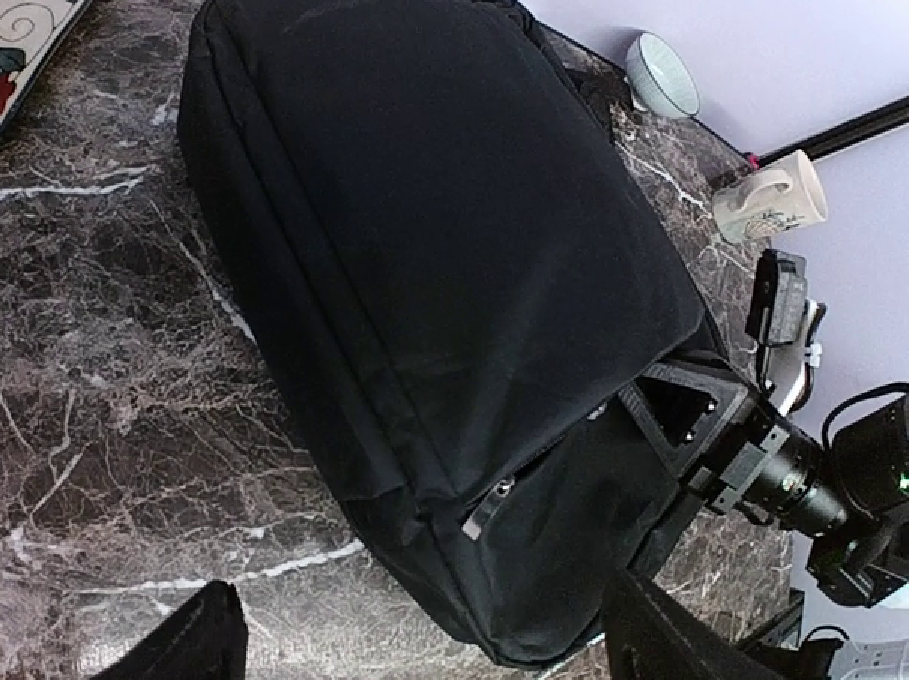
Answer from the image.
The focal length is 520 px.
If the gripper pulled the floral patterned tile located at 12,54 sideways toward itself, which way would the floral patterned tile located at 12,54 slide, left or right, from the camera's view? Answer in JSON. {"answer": "right"}
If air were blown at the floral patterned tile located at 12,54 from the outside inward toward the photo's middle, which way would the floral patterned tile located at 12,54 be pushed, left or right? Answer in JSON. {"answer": "right"}
